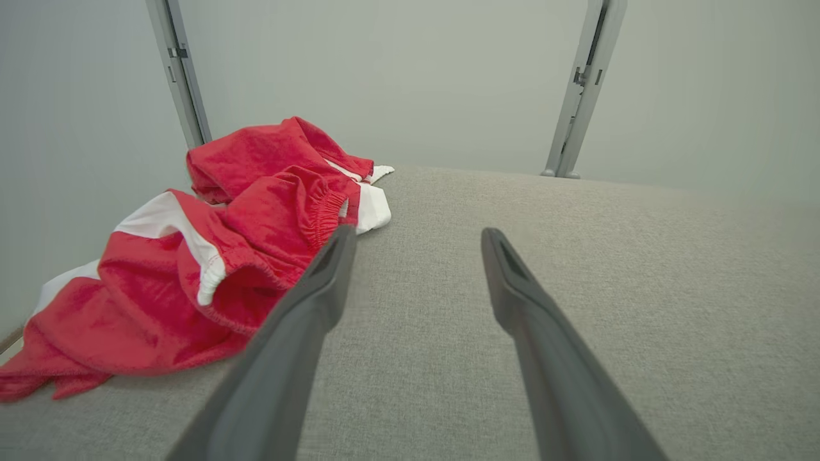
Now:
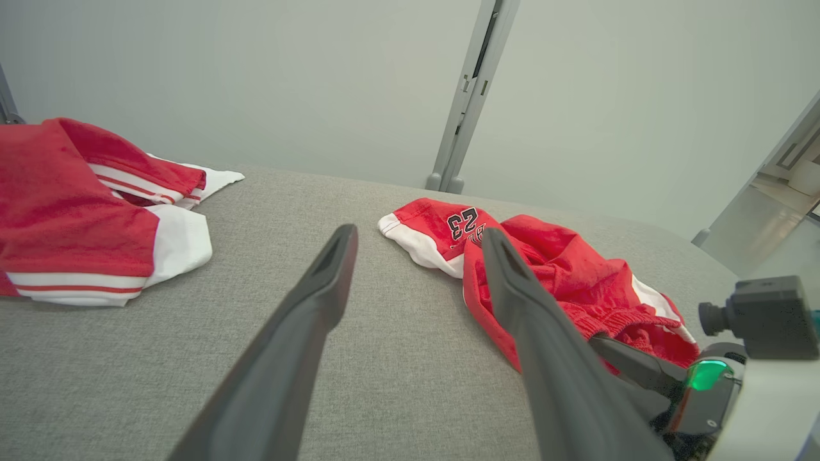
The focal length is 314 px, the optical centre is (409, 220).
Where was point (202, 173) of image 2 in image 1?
[372, 162]
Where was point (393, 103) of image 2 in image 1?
[504, 103]
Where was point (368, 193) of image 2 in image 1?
[497, 177]
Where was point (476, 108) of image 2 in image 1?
[591, 98]
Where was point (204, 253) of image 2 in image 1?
[386, 216]
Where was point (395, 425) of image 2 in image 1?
hidden
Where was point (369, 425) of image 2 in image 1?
hidden
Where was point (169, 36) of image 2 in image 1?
[318, 72]
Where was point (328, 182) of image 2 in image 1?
[460, 171]
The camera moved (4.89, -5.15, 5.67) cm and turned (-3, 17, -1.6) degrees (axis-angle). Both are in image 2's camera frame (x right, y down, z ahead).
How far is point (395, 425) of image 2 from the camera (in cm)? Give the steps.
In image 1: hidden, so can't triangulate
Estimated depth ≈ 20.0 cm
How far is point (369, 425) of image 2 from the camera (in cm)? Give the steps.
In image 1: hidden, so can't triangulate
Estimated depth ≈ 19.6 cm
